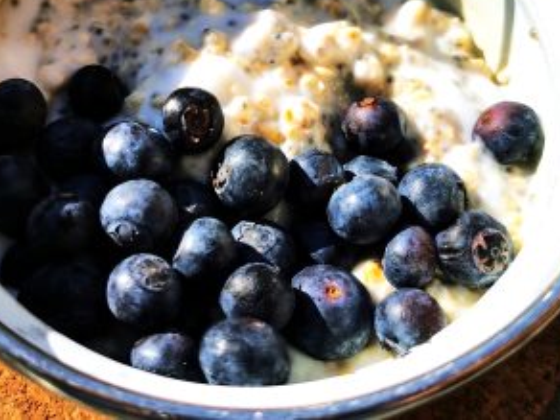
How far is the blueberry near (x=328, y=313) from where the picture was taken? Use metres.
0.256 meters
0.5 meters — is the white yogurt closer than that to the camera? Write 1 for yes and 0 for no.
1
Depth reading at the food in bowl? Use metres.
0.272 meters
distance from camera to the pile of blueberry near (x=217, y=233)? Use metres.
0.263 meters
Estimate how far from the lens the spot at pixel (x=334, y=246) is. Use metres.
0.271 meters
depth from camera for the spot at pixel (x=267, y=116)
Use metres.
0.282 meters
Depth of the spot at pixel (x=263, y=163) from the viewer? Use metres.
0.268 meters
